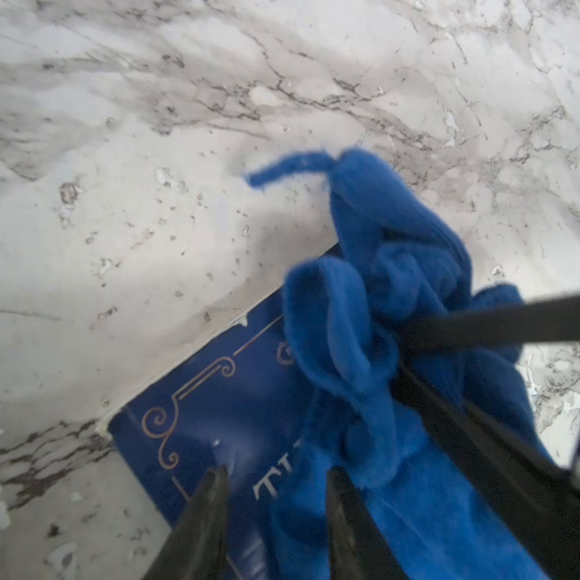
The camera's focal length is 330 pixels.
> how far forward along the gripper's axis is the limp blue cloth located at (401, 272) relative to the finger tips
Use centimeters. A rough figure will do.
Along the gripper's pointing direction, the limp blue cloth located at (401, 272) lies ahead of the fingertips by 3 centimeters.
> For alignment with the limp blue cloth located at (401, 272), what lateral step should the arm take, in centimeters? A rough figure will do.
In the left-right direction, the limp blue cloth located at (401, 272) is displaced from the claw by 4 centimeters to the right.
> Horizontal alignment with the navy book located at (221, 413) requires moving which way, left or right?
For alignment with the navy book located at (221, 413), the direction of travel is left.
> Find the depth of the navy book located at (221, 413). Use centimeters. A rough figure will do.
Looking through the camera, the navy book located at (221, 413) is about 10 centimeters away.
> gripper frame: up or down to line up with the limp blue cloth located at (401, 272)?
For pointing at the limp blue cloth located at (401, 272), the required vertical shift in gripper coordinates is up.
